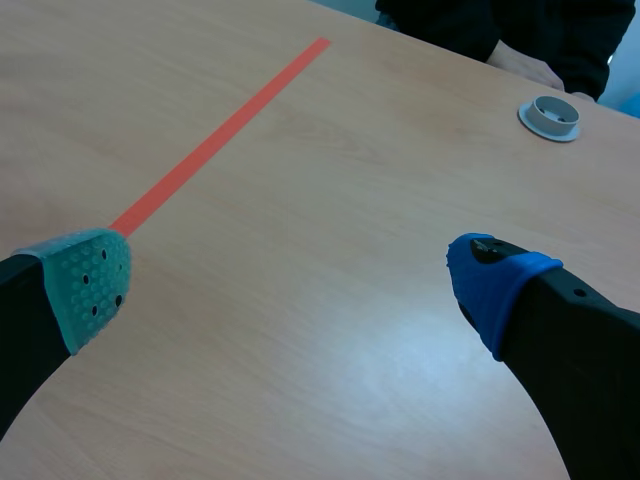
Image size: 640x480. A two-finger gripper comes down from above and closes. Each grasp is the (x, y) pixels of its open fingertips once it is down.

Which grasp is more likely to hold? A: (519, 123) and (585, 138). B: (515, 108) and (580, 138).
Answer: B

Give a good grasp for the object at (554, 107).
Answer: [[521, 104], [579, 134]]

